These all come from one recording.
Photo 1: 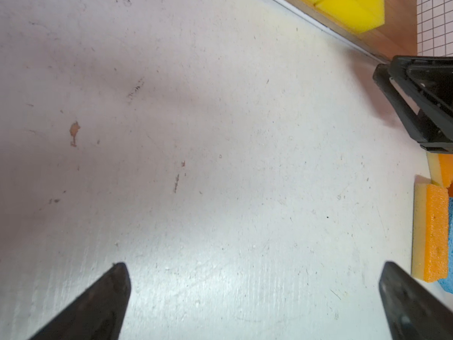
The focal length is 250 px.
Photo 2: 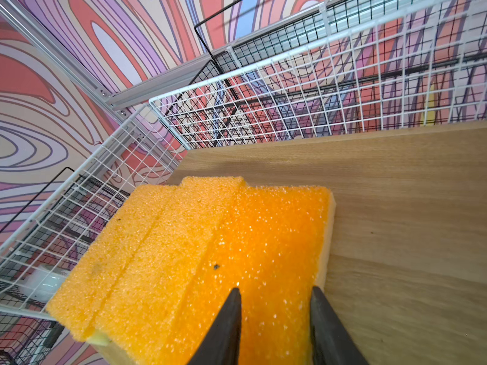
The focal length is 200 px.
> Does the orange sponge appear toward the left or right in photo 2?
Left
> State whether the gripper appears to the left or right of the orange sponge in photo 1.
Left
